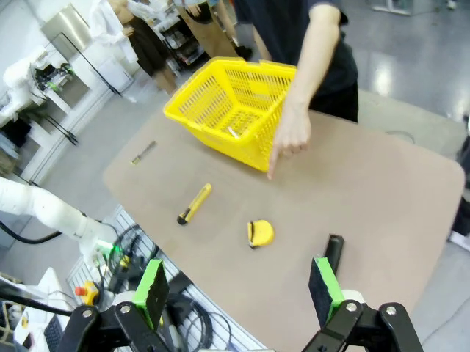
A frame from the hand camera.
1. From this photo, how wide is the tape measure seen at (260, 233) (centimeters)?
6.4 cm
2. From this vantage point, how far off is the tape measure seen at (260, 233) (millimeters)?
607 mm
